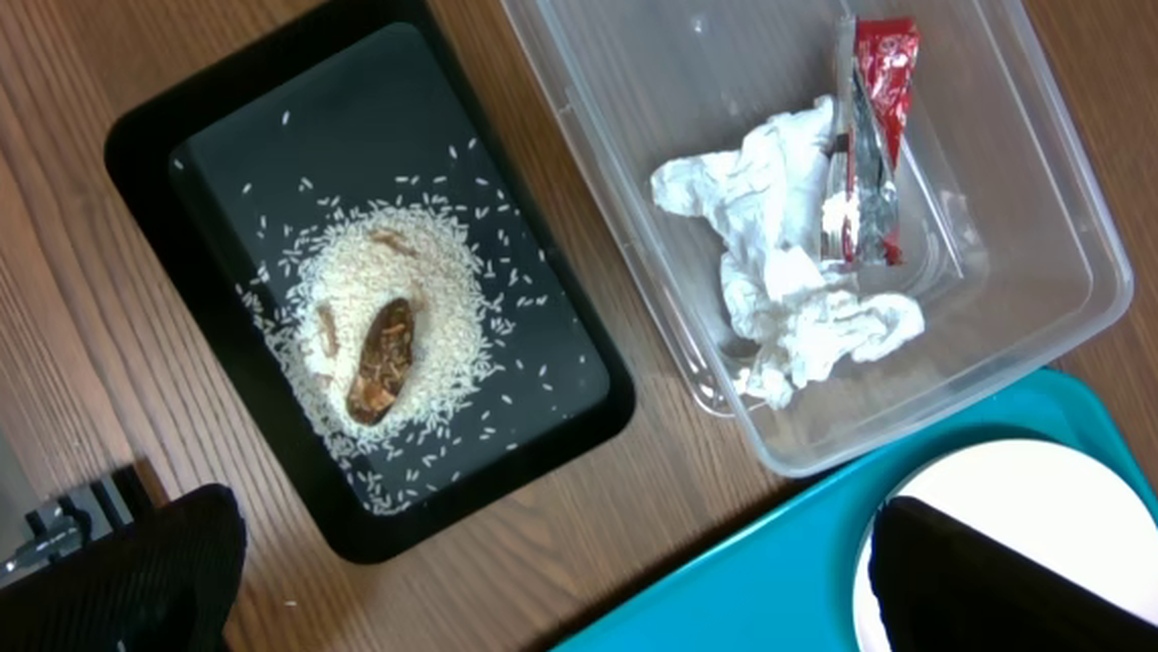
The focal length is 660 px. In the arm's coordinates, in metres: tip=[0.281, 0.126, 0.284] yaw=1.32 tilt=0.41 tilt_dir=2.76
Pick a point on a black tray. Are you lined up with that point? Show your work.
Black tray: at (352, 72)
Where the gripper would land: (530, 323)
Gap right in the image ≈ -0.100 m
Gap up in the image ≈ 0.141 m
Image right, in the arm's axes = (cos(yaw), sin(yaw)) = (cos(1.32), sin(1.32)) = (0.248, 0.969)
Image up, in the arm's axes = (-sin(yaw), cos(yaw)) = (-0.969, 0.248)
Move = gap right × image right + gap up × image up = -0.100 × (0.248, 0.969) + 0.141 × (-0.969, 0.248) = (-0.161, -0.062) m
Goal = tip + move = (0.281, 0.126) + (-0.161, -0.062) = (0.120, 0.064) m
Distance to move = √((-0.161)² + (-0.062)²) = 0.173 m
Lined up (within 0.02 m)? 0.173 ≥ 0.02, so no
